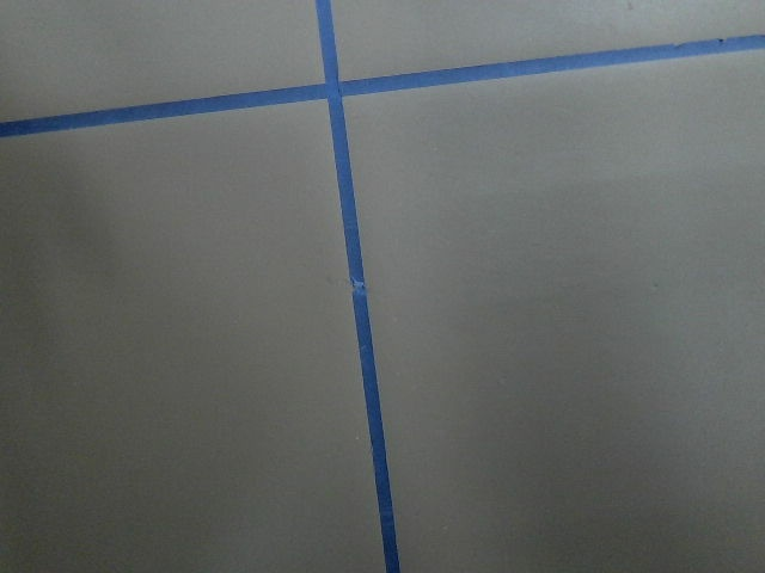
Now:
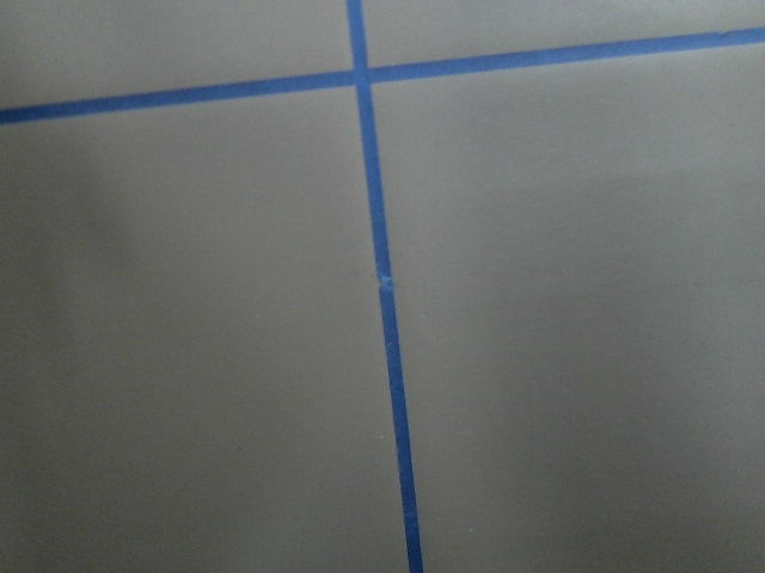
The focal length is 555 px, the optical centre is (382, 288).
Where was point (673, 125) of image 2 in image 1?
[632, 134]
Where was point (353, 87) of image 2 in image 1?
[325, 100]
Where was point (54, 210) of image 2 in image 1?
[38, 220]
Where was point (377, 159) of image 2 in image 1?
[349, 168]
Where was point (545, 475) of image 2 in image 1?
[517, 473]
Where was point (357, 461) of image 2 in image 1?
[334, 461]
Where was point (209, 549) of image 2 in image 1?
[190, 550]
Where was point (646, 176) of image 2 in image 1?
[607, 182]
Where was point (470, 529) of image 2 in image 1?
[444, 527]
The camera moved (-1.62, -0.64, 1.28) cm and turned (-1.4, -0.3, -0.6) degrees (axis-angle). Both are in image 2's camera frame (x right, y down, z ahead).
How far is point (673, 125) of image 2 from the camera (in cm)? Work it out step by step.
In image 1: (632, 134)
Lens distortion: small
With the camera's turn undone = (632, 134) rotated by (1.4, 0.3, 0.6) degrees = (639, 122)
Parallax in x = 639 - 673 = -34 px
Pixels from centre = 639 - 382 = 257 px
Depth = (focal length * move right - pixels from centre * move ahead) / parallax = (555 * (-1.62) - 257 * 1.28) / (-34) = (-899.1 - 328.96) / (-34) = -1228.06 / (-34) = 36.1 cm
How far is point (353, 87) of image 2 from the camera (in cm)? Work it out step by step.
In image 1: (325, 100)
Lens distortion: small
With the camera's turn undone = (325, 100) rotated by (1.4, 0.3, 0.6) degrees = (330, 84)
Parallax in x = 330 - 353 = -23 px
Pixels from centre = 330 - 382 = -52 px
Depth = (focal length * move right - pixels from centre * move ahead) / parallax = (555 * (-1.62) - (-52) * 1.28) / (-23) = (-899.1 - (-66.56)) / (-23) = -832.54 / (-23) = 36.2 cm
